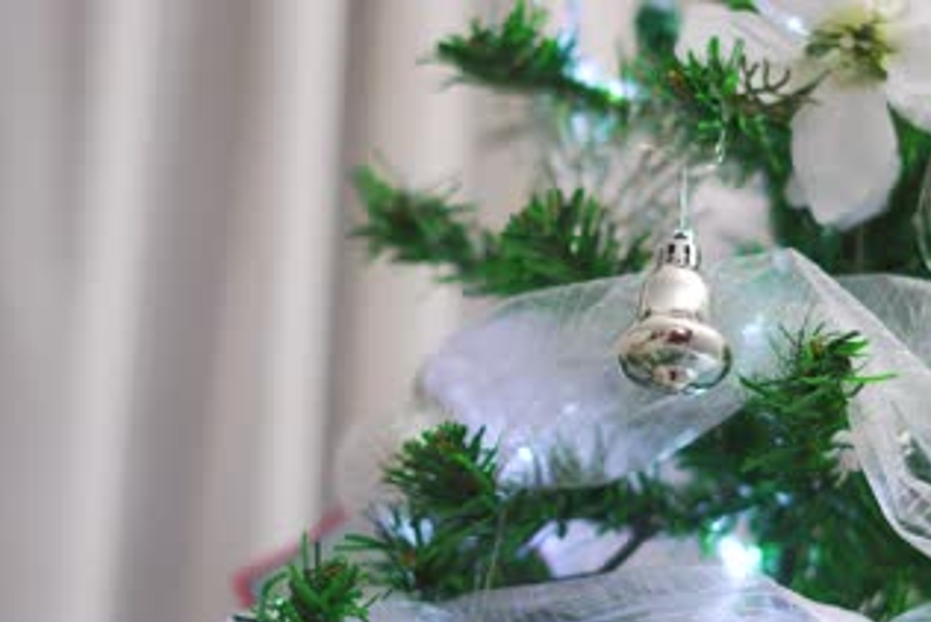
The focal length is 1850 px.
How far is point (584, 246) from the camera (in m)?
0.647
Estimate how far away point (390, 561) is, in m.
0.612
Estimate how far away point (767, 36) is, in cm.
60.4
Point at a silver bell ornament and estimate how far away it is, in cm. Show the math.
Pixel: (676, 325)
Edges: (673, 393), (676, 231)
Span in the image = sqrt((676 - 673)**2 + (393 - 231)**2) = 162 px
Physical span ~ 4.8 cm
Depth = focal length * physical span / span in the image = 1850 * 4.8 / 162 = 54.8 cm
